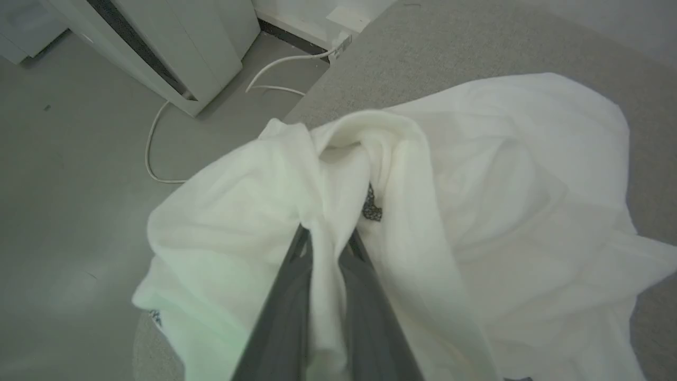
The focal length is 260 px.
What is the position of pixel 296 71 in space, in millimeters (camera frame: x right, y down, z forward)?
(-110, -317, 721)

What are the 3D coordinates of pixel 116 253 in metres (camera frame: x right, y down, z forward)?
(-0.483, 0.148, 0.558)

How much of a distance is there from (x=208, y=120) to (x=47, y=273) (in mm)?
498

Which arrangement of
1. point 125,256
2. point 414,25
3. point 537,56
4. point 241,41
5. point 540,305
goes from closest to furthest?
point 540,305, point 537,56, point 414,25, point 125,256, point 241,41

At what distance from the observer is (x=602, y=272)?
0.485 ft

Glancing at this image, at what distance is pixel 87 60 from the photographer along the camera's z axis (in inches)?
30.89

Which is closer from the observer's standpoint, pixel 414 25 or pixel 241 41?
pixel 414 25

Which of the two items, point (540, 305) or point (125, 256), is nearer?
point (540, 305)

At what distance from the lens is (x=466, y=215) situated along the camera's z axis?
147 millimetres

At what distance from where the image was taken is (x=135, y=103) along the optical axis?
71.6cm

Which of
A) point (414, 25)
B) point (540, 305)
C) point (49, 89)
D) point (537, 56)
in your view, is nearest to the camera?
point (540, 305)

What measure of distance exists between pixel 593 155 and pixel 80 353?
84.2 centimetres

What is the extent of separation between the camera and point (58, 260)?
554mm

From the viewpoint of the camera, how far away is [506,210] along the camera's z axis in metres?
0.15

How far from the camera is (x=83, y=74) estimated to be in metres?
0.76

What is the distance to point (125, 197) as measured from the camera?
1.997 ft

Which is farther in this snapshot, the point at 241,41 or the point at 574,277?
the point at 241,41

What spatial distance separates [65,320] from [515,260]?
0.80m

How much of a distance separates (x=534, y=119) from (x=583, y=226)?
0.08 meters

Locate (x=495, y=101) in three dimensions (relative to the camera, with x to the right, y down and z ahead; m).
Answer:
(0.124, -0.066, 0.200)

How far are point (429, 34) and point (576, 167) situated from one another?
0.617 feet

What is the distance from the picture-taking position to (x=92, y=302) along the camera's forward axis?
525 millimetres

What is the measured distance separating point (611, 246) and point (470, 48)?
20.1 cm
